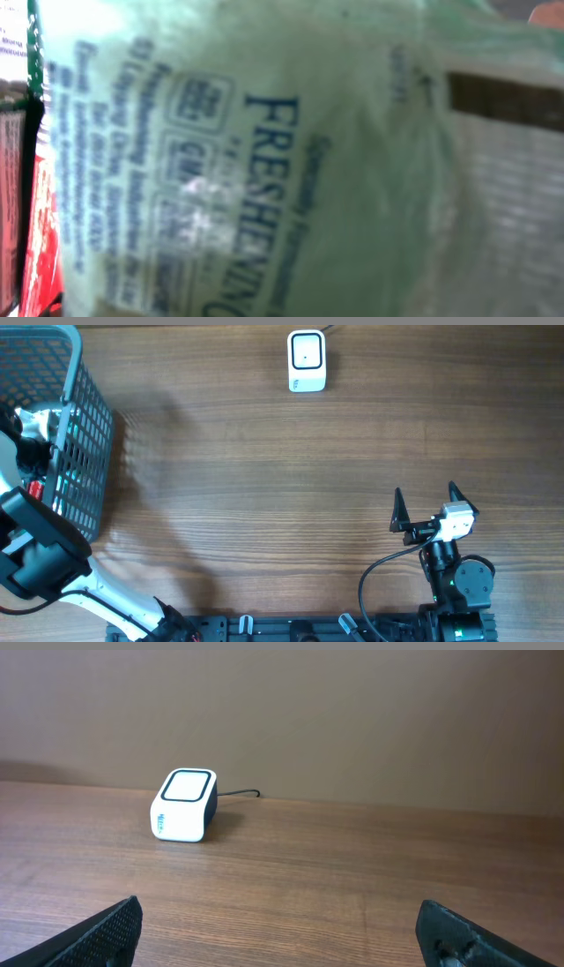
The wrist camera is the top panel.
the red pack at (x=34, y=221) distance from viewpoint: 11.4cm.
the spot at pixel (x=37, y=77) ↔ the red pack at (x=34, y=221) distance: 5.7cm.
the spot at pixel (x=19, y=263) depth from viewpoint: 11.8cm.
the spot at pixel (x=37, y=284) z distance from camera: 12.1cm.
